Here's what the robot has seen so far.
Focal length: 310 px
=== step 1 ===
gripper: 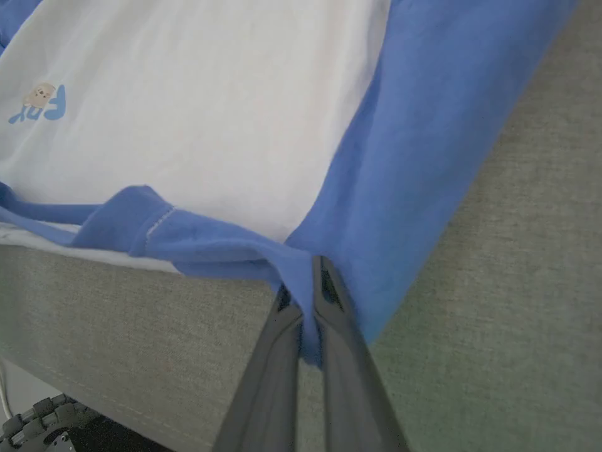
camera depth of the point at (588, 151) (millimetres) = 104
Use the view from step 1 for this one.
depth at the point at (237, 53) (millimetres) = 168
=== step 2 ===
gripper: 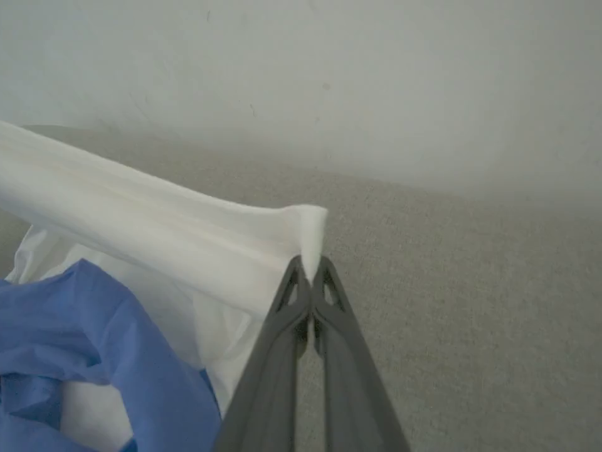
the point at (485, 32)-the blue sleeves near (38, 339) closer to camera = blue sleeves near (38, 339)
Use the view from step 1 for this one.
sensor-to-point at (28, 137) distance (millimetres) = 205
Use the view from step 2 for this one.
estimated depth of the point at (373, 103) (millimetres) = 380
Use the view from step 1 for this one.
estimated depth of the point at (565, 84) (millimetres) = 113
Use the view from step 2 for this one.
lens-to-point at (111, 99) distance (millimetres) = 540
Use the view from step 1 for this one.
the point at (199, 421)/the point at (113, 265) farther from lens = point at (113, 265)
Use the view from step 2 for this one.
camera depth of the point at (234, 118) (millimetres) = 474
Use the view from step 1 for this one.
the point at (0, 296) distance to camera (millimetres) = 205
